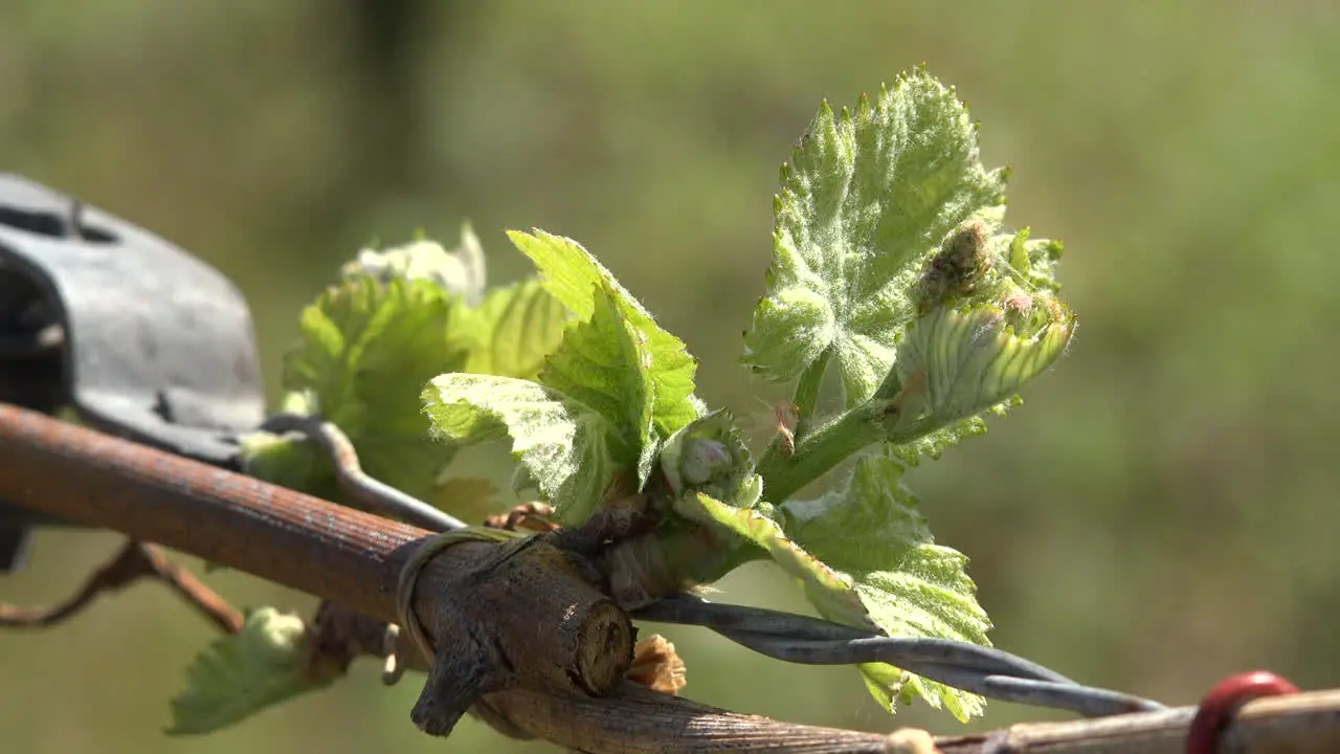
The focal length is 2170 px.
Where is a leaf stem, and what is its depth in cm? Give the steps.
Location: (822, 451)
Edge pixels: (762, 488), (890, 401)
Size in pixels = sqrt((890 - 762)^2 + (488 - 401)^2) = 155 px
Actual size ≈ 1.6 cm
Depth = focal length * actual size / size in pixels = 2170 * 1.6 / 155 = 22.4 cm
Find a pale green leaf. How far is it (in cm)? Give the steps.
Location: (866, 229)
Edge pixels: (788, 380), (941, 85)
Size in pixels = sqrt((941 - 788)^2 + (380 - 85)^2) = 332 px
Actual size ≈ 3.5 cm
Depth = focal length * actual size / size in pixels = 2170 * 3.5 / 332 = 22.9 cm
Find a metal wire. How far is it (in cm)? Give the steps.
Location: (765, 621)
Edge pixels: (263, 427), (1161, 709)
Size in pixels = sqrt((1161 - 263)^2 + (709 - 427)^2) = 941 px
Actual size ≈ 9.1 cm
Depth = focal length * actual size / size in pixels = 2170 * 9.1 / 941 = 21.0 cm
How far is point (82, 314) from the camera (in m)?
0.32
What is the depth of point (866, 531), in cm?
22.4
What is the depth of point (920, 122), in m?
0.23
